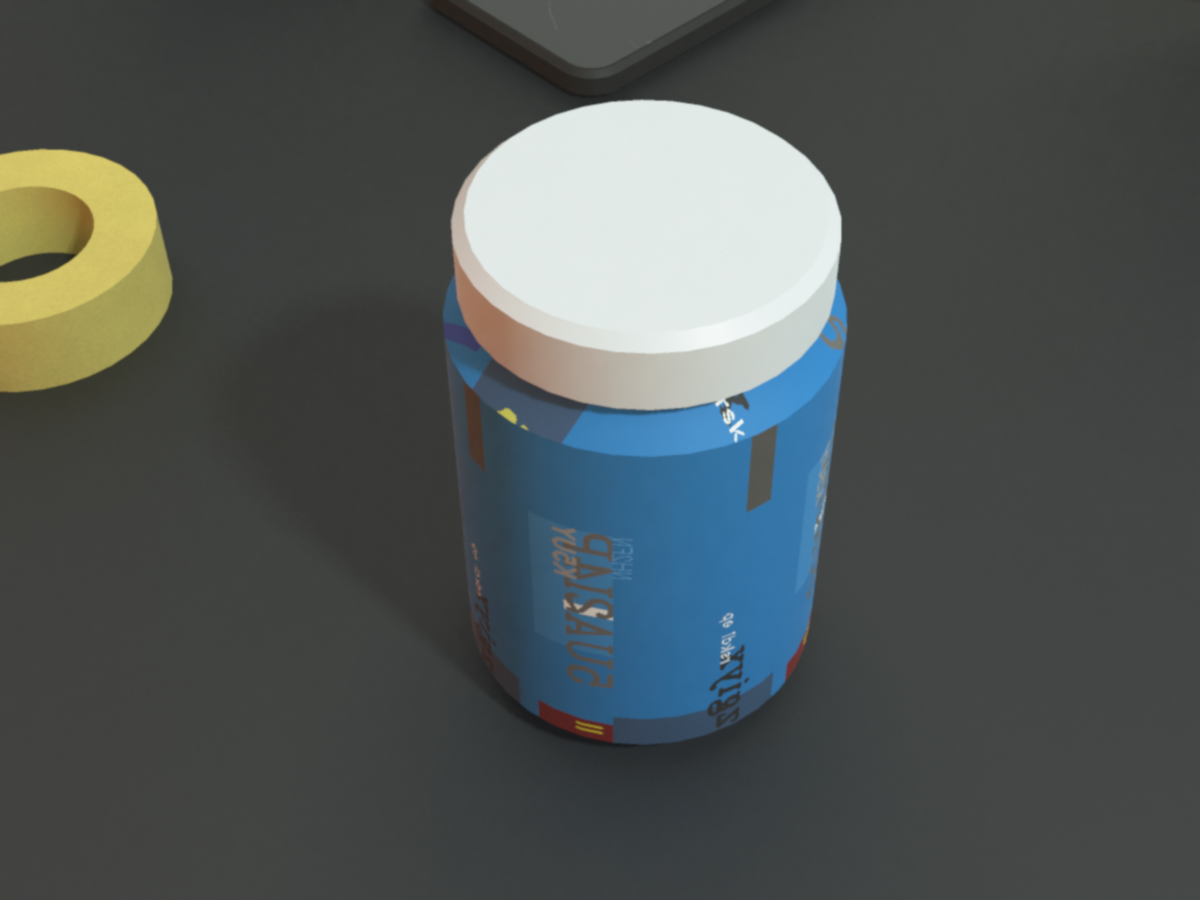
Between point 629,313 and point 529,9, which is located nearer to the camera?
point 629,313

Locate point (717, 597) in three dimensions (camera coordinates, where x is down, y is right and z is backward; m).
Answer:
(0.023, 0.019, -0.284)

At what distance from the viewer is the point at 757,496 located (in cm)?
27.0

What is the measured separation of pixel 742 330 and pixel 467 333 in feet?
0.15

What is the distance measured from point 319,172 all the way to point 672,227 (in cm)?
18.9

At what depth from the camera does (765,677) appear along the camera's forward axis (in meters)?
0.31

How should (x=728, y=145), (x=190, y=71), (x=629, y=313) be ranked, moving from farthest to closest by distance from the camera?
(x=190, y=71)
(x=728, y=145)
(x=629, y=313)

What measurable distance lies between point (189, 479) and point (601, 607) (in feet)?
0.38

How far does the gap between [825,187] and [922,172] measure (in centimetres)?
16.8

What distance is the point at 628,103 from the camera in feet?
0.92

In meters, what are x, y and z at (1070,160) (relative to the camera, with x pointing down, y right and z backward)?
(-0.069, 0.113, -0.430)

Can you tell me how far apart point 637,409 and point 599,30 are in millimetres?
223

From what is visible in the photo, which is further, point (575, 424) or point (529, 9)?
point (529, 9)

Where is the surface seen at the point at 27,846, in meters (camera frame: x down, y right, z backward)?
(0.067, -0.097, -0.304)

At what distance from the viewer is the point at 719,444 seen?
258 mm

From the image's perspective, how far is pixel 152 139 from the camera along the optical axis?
1.439 feet

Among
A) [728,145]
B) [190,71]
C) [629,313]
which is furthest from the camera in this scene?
[190,71]

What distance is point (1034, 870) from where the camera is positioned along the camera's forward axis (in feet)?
0.98

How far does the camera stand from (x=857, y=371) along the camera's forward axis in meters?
0.38

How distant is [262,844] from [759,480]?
108mm

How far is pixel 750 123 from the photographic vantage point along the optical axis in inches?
10.93

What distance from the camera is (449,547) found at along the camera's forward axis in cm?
34.8
